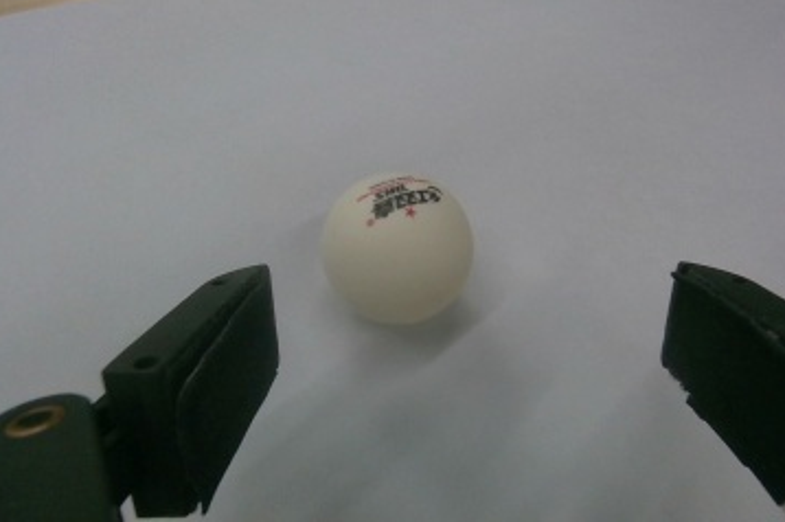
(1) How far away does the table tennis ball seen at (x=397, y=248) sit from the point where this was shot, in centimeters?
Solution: 10.8 centimeters.
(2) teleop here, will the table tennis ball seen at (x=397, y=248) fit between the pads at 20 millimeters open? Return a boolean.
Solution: False
